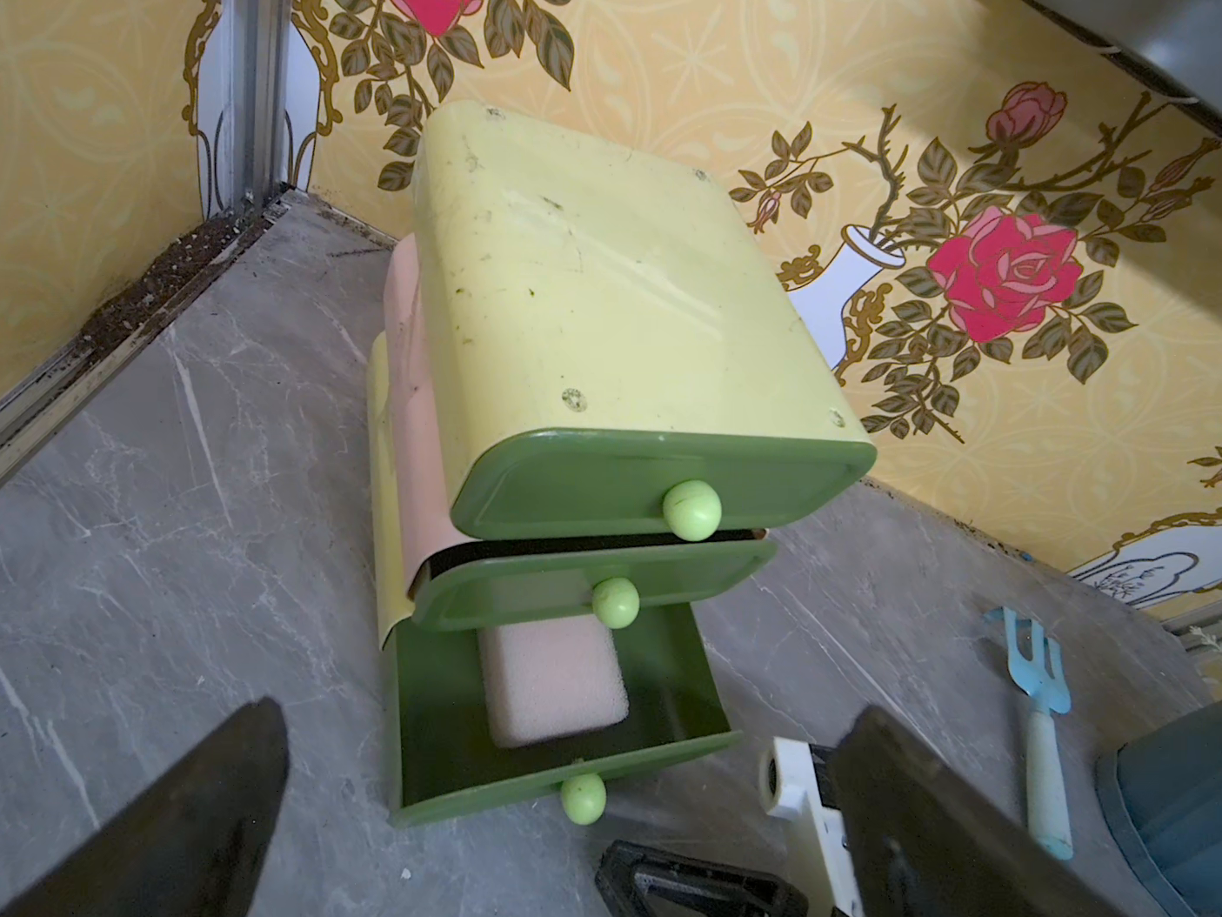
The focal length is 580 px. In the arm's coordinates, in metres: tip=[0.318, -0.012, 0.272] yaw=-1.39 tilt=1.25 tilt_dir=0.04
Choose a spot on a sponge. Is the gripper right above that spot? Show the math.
Sponge: pixel (556, 692)
Spot straight below the gripper: (332, 904)
Error right in the image ~ 0.087 m
Error up in the image ~ 0.080 m
Image right, in the arm's axes = (cos(yaw), sin(yaw)) = (cos(-1.39), sin(-1.39)) = (0.180, -0.984)
Image up, in the arm's axes = (-sin(yaw), cos(yaw)) = (0.984, 0.180)
Move = error right * image right + error up * image up = 0.087 * (0.180, -0.984) + 0.080 * (0.984, 0.180) = (0.094, -0.071) m
New position = tip + move = (0.318, -0.012) + (0.094, -0.071) = (0.412, -0.083) m
Distance to move = sqrt(0.094**2 + (-0.071)**2) = 0.118 m
Lined up (within 0.02 m)? 0.118 >= 0.02, so no
